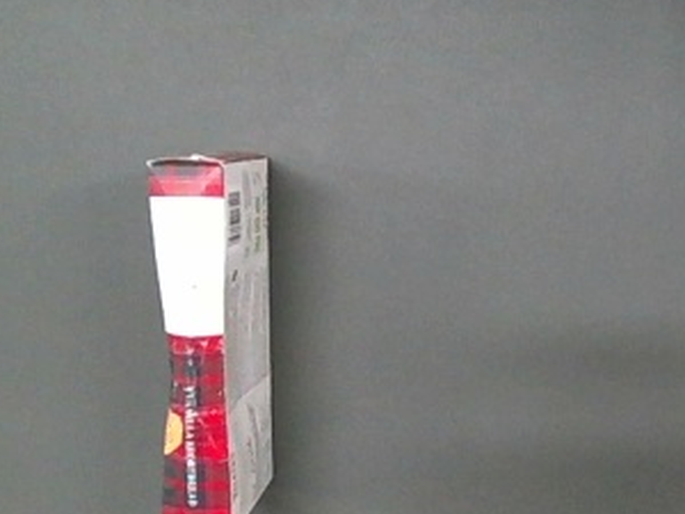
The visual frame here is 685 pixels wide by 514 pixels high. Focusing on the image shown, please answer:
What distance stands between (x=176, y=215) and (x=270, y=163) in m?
0.104

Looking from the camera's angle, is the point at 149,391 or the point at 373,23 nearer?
the point at 373,23

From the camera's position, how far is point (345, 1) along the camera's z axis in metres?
0.516

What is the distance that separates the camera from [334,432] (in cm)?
55.2

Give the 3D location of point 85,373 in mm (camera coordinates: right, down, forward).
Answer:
(-155, 73, 570)

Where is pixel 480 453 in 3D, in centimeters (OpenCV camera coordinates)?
(8.6, 12.3, 54.0)

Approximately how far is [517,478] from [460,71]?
0.249 m

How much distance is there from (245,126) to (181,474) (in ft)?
0.654

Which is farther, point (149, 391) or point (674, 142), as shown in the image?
point (149, 391)

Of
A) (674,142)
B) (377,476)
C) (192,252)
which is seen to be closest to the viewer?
(192,252)

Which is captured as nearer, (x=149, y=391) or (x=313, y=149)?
(x=313, y=149)

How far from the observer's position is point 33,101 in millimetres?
549

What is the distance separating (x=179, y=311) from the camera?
461mm

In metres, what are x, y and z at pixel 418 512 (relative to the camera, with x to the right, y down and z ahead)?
(0.048, 0.162, 0.551)

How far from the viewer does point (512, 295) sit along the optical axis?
0.525m

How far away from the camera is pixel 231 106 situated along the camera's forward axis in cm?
53.2

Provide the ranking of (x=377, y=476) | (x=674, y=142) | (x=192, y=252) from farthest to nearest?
(x=377, y=476)
(x=674, y=142)
(x=192, y=252)

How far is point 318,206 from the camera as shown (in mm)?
534

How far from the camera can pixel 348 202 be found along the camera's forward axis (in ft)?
1.741

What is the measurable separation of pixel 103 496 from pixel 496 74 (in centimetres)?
35.7

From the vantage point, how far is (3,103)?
552 mm

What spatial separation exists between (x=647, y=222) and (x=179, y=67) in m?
0.285

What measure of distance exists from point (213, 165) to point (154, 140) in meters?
0.101
